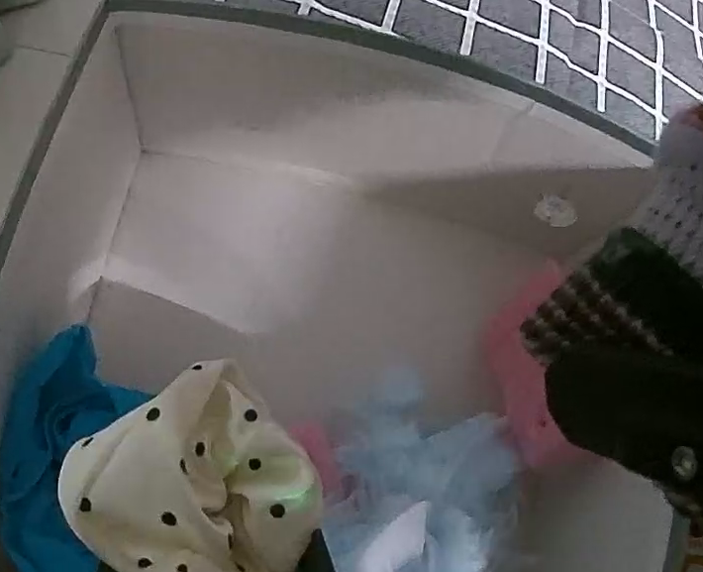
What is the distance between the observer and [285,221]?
25.0 centimetres

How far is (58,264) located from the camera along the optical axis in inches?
6.84

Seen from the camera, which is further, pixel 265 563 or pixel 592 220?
pixel 592 220

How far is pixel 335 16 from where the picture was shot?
295 millimetres

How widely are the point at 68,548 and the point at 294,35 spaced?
0.540 feet

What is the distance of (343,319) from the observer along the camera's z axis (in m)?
0.243

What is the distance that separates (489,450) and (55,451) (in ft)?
0.469

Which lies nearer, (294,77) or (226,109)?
(294,77)

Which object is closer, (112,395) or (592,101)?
(112,395)

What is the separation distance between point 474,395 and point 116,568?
18.6 cm

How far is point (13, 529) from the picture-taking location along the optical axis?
13.9 centimetres

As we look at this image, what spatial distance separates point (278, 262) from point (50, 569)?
146 mm

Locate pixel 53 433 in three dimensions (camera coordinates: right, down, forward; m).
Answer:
(-0.082, 0.040, 0.150)

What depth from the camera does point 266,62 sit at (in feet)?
0.622

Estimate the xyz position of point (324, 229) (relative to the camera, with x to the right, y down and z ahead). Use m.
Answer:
(-0.011, -0.023, 0.252)

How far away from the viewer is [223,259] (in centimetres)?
24.0

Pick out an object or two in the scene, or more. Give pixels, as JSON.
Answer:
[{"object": "white box", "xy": [129, 181]}]

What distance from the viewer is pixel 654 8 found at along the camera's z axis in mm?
365
